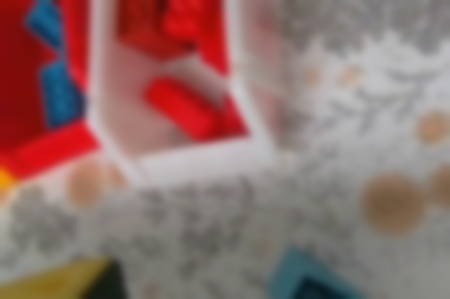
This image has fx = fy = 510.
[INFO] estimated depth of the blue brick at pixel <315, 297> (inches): 11.8
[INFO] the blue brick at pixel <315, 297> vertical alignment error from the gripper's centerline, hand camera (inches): down 6.7
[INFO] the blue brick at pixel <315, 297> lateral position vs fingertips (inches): right 0.6
